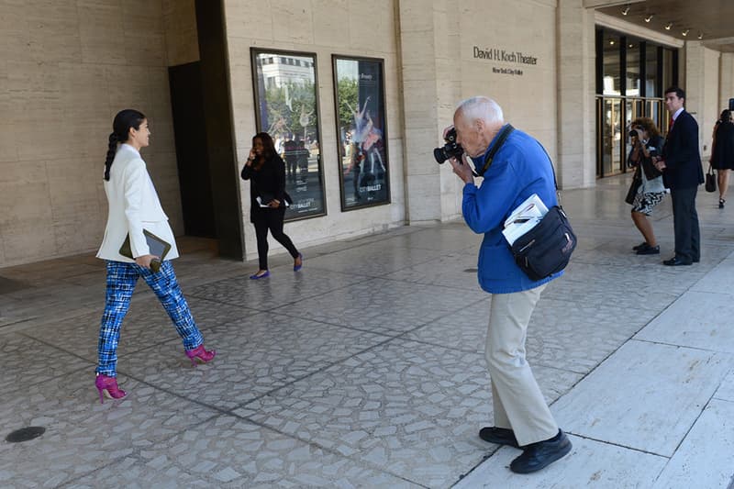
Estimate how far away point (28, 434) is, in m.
3.898
